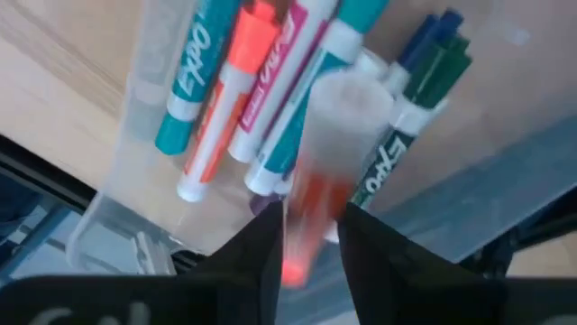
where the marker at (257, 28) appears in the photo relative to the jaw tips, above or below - above
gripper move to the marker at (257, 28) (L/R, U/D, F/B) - 2.4 cm to the left, 6.5 cm up, 3.8 cm forward
